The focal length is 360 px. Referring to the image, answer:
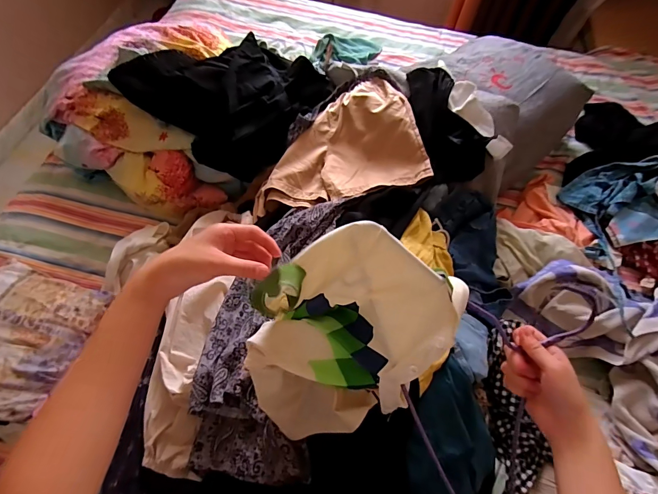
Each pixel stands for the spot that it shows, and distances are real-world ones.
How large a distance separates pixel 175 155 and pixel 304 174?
33.1 centimetres

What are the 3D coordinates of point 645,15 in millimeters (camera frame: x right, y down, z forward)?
(1552, -1138, 1782)

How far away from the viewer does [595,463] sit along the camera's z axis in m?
0.355

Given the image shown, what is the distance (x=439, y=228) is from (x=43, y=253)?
0.972 m

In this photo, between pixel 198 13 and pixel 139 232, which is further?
pixel 198 13

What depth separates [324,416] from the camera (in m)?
0.553

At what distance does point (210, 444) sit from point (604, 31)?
2647mm

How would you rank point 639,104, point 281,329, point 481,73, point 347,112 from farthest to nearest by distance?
point 639,104 > point 481,73 > point 347,112 > point 281,329

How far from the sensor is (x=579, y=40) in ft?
5.616

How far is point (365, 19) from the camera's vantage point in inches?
57.25

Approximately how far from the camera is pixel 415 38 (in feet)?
4.639

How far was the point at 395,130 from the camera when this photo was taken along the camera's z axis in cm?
83.7

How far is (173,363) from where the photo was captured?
647 mm

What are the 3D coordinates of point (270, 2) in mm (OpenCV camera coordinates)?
(-238, -998, 1460)

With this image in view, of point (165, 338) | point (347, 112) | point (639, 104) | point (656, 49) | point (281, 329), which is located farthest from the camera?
point (656, 49)

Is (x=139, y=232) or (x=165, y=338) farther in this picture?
(x=139, y=232)

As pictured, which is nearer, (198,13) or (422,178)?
(422,178)

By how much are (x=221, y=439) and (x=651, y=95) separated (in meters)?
1.694

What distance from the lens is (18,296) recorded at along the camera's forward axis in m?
0.728

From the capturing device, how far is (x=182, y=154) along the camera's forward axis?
35.00 inches

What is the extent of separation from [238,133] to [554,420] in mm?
757

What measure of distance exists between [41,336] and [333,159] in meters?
0.719

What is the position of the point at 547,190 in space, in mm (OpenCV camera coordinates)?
(650, -168, 1082)
